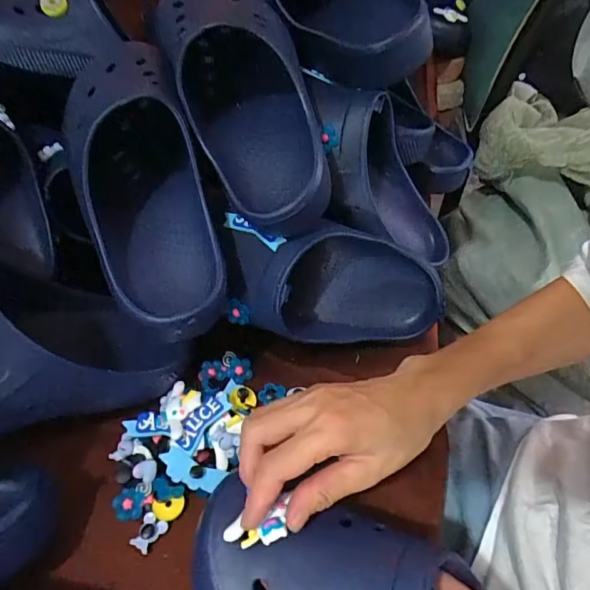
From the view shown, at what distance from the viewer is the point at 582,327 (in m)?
0.357

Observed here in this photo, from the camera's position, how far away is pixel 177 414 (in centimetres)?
37.6

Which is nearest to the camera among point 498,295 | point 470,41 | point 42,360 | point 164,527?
point 42,360

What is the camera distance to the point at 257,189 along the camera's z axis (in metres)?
0.365

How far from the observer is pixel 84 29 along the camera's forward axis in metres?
0.446

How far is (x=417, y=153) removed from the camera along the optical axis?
1.676 feet

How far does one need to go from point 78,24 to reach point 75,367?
1.136 feet

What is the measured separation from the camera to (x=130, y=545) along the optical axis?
0.338 meters

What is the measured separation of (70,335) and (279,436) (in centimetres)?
22.8

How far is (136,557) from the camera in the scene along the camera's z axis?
1.100 ft

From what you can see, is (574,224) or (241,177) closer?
(241,177)

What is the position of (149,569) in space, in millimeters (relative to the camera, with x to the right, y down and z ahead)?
(-108, 202, 332)

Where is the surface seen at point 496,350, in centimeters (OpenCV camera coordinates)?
(14.8, 4.1, 33.0)

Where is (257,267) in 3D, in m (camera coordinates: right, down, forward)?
(-0.032, -0.023, 0.378)

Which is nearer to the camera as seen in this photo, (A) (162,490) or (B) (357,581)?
(B) (357,581)

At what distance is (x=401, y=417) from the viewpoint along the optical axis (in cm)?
28.0

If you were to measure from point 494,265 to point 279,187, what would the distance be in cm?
52.3

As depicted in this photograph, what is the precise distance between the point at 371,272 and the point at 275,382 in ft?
0.457

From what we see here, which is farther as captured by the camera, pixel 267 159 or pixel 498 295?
pixel 498 295

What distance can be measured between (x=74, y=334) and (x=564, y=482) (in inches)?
17.44

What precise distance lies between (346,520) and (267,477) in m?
0.069

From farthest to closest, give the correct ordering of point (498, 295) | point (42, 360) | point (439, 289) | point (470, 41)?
point (470, 41), point (498, 295), point (439, 289), point (42, 360)

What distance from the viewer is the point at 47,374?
319mm
